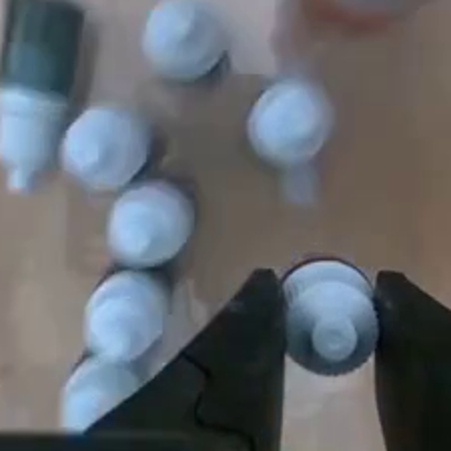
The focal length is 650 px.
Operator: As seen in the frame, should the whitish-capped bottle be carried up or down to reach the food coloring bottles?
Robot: up
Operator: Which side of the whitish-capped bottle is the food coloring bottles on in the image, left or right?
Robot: left
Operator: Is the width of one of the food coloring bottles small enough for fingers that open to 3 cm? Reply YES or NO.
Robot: YES
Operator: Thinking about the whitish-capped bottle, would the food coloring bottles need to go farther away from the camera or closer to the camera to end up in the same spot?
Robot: closer
